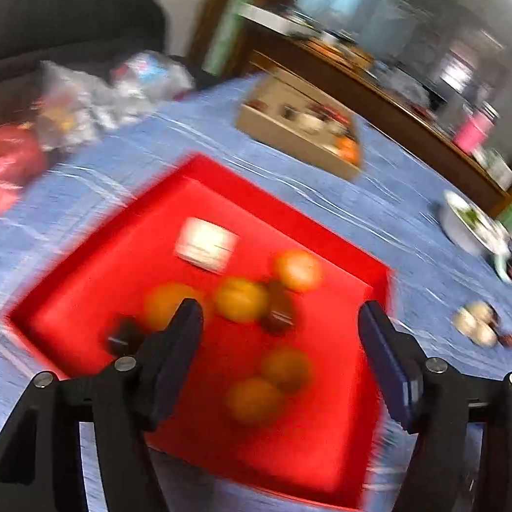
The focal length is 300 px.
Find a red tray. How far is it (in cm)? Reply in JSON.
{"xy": [128, 240], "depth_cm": 20.8}
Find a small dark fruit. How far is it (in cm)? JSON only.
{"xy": [122, 336], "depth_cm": 14.1}
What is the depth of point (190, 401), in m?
0.151
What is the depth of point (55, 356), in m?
0.125
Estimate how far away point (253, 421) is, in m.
0.143
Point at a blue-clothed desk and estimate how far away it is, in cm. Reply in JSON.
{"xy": [411, 210], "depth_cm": 49.5}
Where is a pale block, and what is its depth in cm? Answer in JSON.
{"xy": [206, 247], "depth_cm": 20.8}
